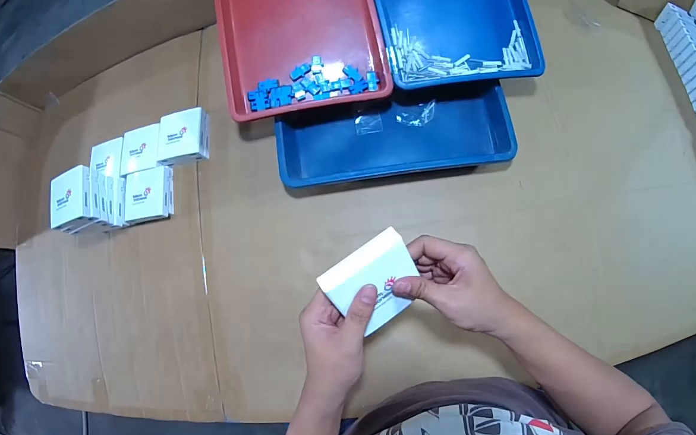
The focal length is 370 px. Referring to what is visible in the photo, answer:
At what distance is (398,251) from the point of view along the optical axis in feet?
1.099

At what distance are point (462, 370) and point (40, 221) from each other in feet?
3.009

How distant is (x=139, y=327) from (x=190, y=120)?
375mm

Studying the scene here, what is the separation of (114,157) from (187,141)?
171 mm

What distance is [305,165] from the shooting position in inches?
21.88

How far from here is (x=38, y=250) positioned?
611mm

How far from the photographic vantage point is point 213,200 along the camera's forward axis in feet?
1.908

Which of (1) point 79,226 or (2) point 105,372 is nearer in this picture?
(1) point 79,226

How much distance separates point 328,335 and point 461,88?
0.439m

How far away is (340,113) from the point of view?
57.4 centimetres

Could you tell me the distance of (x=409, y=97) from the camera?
57.5 centimetres

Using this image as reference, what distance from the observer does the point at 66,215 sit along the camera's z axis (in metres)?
0.453

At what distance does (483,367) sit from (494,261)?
0.157 metres

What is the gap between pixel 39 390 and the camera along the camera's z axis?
546mm

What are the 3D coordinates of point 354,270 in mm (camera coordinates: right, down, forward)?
(6, 48, 331)

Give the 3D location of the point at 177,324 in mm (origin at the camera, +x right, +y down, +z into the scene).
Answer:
(-288, 176, 550)

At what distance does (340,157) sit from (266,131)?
136 millimetres

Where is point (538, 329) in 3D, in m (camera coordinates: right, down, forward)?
(0.210, 0.117, 0.348)

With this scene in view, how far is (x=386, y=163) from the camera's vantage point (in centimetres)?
53.3
